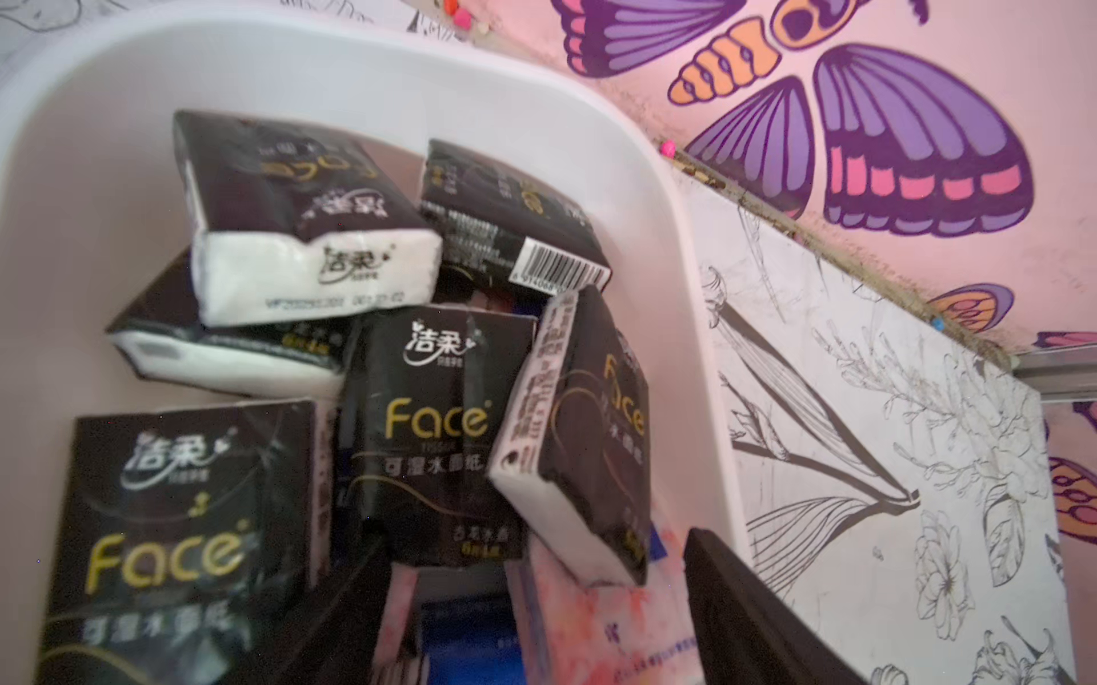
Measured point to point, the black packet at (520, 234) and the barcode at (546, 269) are 0.5 in apart.
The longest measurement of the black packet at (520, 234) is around 2.4 in.
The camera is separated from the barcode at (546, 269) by 4.7 in.
